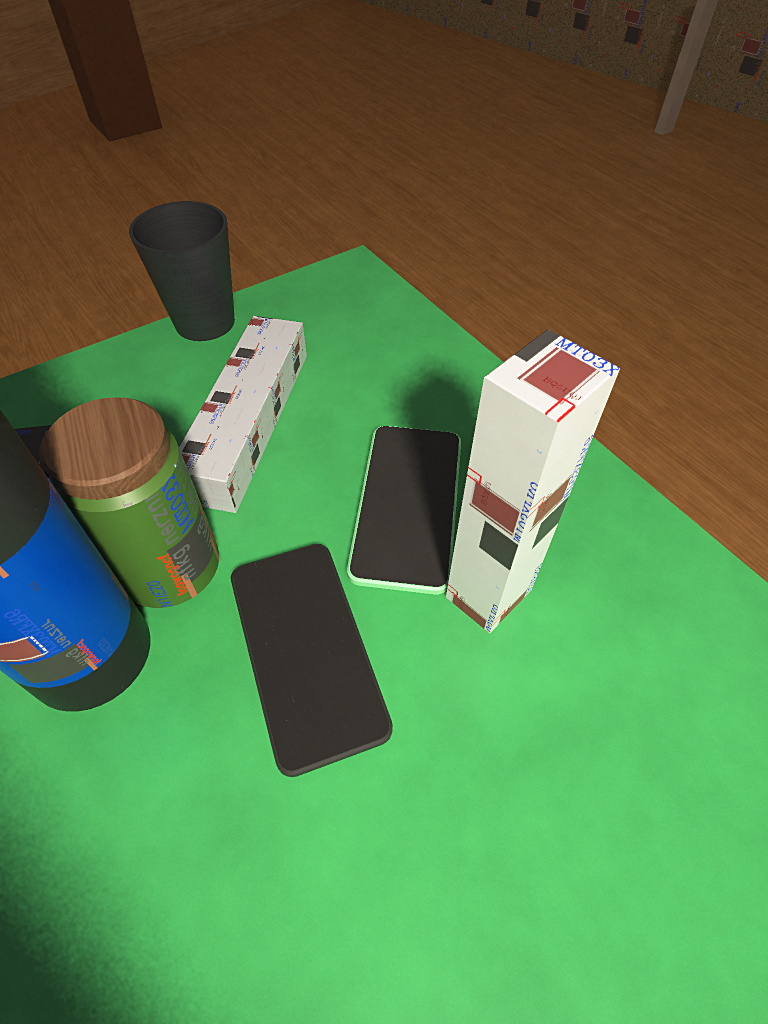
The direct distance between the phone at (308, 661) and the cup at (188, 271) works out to 33.8 cm.
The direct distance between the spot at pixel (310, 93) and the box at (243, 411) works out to 342.2 cm.
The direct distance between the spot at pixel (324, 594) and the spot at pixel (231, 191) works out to 264.3 cm.
